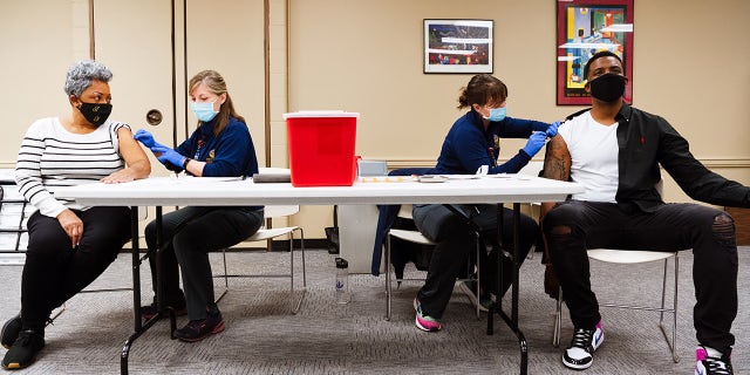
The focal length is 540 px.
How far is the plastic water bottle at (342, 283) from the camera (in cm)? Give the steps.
Edge pixels: (339, 257), (343, 304)
True size ≈ 25.0 cm
Size in the image = sqrt((343 - 339)^2 + (304 - 257)^2) = 47 px
Depth = focal length * true size / size in the image = 540 * 25.0 / 47 = 287.2 cm
